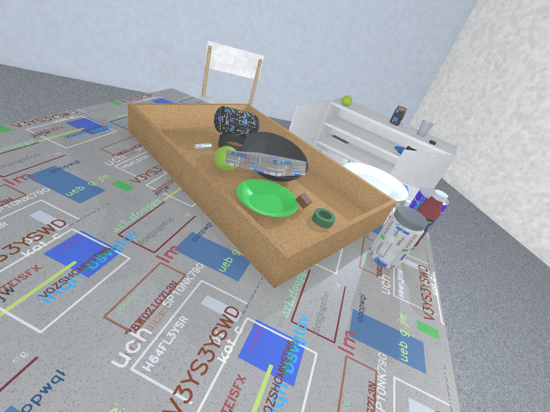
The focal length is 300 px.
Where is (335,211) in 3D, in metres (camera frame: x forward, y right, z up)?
(0.752, 0.154, -0.015)

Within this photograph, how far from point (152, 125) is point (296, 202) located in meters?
0.38

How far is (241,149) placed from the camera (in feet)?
2.77

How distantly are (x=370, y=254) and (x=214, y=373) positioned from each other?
40.4 cm

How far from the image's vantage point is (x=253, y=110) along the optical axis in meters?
1.00

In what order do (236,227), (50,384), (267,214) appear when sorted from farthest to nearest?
(267,214) > (236,227) > (50,384)

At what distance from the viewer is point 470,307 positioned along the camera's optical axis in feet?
6.20

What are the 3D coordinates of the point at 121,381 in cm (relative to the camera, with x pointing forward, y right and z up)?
(33.5, -17.3, -19.8)

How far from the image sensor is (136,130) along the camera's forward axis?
759mm

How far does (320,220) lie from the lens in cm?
67.3

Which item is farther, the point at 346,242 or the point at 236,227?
the point at 346,242

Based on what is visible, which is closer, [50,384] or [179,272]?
[50,384]

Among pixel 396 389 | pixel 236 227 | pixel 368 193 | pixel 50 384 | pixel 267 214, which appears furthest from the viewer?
pixel 368 193

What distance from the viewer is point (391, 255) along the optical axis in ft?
1.98

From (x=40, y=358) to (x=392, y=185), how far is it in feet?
3.09

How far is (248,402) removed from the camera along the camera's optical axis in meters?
0.35

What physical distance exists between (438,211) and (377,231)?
14.2 cm

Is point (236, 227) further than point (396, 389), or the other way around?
point (236, 227)

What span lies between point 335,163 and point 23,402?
0.74m

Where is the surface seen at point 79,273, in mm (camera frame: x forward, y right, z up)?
(426, -281, -97)

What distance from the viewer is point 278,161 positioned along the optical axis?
0.56 m

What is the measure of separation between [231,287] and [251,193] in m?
0.27

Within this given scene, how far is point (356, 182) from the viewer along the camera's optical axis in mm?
786
